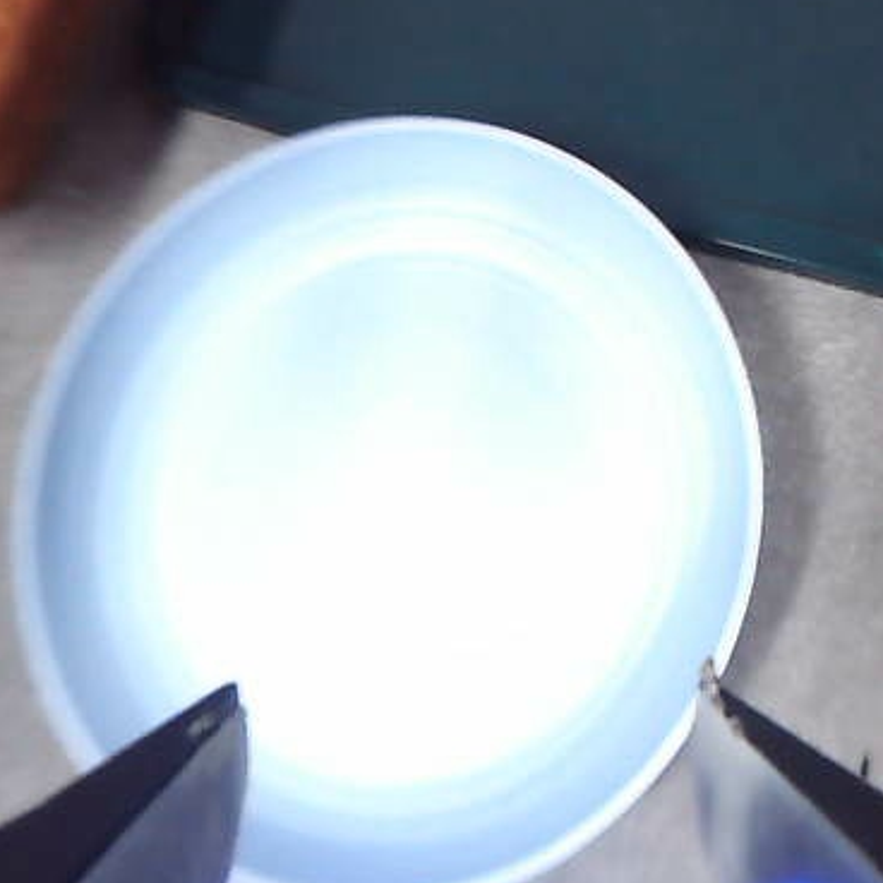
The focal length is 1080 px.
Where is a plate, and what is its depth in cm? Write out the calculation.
Location: (394, 440)
Opposite edges: (107, 276), (678, 745)
Apparent span = √((678 - 107)² + (745 - 276)²) = 739 px
True span ≈ 20.5 cm
Depth = focal length · true span / apparent span = 1080 · 20.5 / 739 = 30.0 cm
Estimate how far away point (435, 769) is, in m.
0.28
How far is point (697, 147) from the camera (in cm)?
28.5
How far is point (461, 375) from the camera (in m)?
0.30
